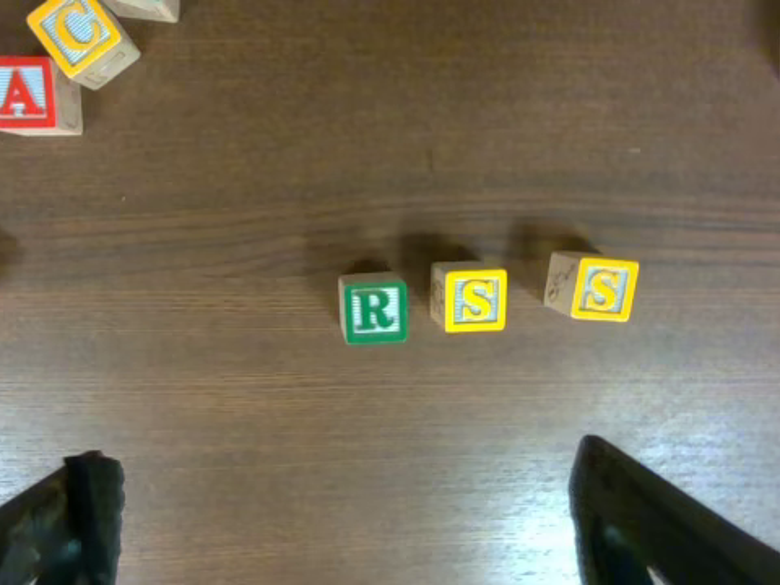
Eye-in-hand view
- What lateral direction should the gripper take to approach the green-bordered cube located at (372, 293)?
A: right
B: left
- A
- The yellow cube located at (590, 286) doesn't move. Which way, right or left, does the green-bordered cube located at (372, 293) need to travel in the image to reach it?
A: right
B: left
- A
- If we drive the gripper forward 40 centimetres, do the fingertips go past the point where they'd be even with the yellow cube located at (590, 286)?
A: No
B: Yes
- B
